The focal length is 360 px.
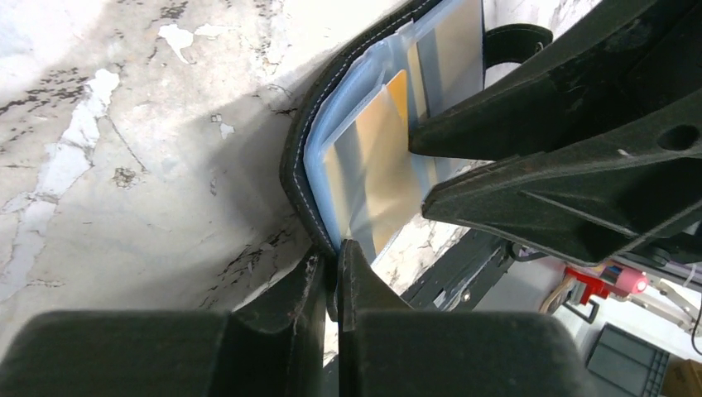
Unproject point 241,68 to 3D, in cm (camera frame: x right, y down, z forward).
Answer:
(-3.4, -4.0, 10.6)

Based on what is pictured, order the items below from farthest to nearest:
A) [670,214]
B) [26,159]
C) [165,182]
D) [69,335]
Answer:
[670,214] > [165,182] > [26,159] > [69,335]

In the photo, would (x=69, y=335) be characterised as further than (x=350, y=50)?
No

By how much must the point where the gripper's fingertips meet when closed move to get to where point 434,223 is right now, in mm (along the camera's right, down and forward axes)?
(60, -5, 89)

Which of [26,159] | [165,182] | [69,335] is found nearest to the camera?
[69,335]

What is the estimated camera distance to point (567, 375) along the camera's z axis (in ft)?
0.10

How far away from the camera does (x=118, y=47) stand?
0.270ft

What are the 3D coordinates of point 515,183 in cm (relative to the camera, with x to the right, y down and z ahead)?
(5.6, -0.7, 12.5)

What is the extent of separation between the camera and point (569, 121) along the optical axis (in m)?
0.16

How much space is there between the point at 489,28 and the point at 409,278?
6.28 inches

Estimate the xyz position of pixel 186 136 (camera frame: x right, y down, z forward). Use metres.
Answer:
(-0.048, -0.019, 0.101)

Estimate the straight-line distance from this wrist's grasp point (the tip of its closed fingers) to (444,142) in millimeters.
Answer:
67

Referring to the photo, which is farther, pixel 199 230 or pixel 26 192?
pixel 199 230

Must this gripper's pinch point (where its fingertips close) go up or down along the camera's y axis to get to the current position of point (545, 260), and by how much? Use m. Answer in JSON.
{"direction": "down", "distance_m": 0.074}

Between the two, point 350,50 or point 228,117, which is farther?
point 350,50

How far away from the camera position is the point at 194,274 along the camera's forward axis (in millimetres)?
119

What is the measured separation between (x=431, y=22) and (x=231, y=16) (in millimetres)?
83

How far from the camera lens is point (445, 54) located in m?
0.16

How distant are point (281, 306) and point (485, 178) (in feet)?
0.29

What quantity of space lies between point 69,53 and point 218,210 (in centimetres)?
5.6

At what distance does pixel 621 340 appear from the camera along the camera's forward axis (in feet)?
7.70

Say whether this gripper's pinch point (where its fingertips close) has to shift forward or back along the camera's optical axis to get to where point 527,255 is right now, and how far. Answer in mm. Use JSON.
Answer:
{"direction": "forward", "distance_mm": 255}

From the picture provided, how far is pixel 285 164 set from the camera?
0.12m

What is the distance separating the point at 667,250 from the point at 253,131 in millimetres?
372

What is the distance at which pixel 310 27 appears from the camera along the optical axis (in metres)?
0.12

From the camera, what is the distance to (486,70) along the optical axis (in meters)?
0.21

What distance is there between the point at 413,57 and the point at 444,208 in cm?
6.2
